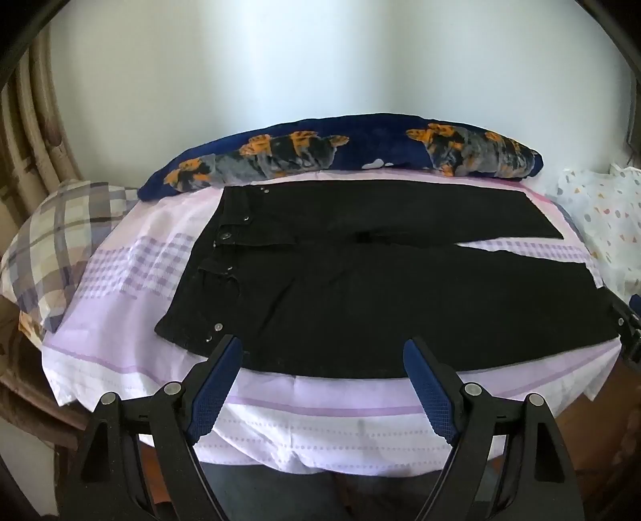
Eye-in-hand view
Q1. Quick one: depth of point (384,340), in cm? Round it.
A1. About 25 cm

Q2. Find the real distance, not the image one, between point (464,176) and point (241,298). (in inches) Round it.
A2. About 23 in

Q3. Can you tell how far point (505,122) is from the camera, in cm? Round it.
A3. About 49 cm

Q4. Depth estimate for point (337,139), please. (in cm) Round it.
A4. About 47 cm

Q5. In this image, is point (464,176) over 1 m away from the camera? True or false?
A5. False

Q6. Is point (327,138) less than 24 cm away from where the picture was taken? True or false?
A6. False

